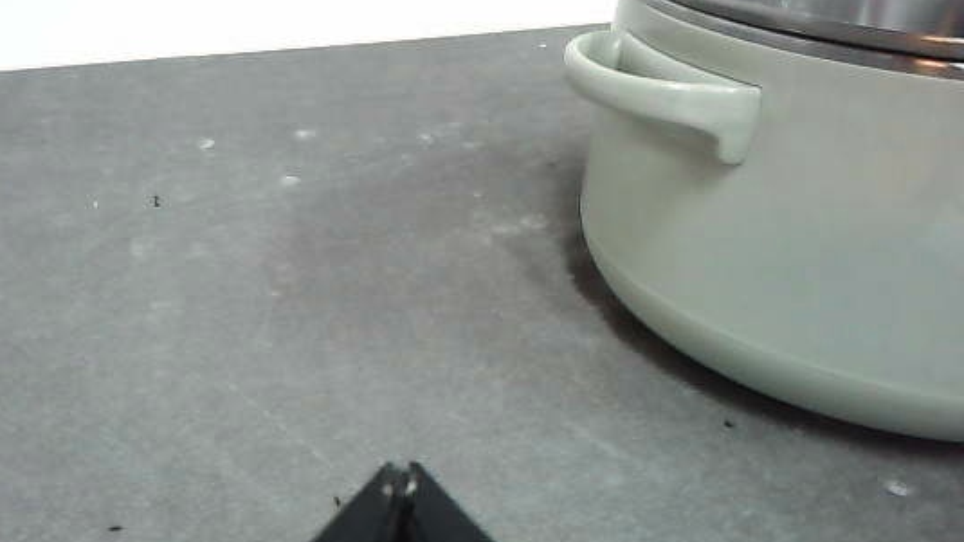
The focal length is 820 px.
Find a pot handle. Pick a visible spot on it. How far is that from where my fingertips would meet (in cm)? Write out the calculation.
Where the fingertips would meet: at (400, 489), depth ≈ 13.3 cm
Pot handle: at (665, 87), depth ≈ 24.6 cm
Ahead = object depth − fingertip depth = 24.6 − 13.3 = 11.3 cm
Right of the fingertips ≈ 7.9 cm
Down from the fingertips ≈ -9.8 cm
Total distance = √(ahead² + right² + down²) = √(11.3² + 7.9² + (-9.8)²) = 16.9 cm
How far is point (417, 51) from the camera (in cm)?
69.4
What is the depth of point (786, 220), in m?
0.252
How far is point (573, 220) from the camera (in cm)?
43.5
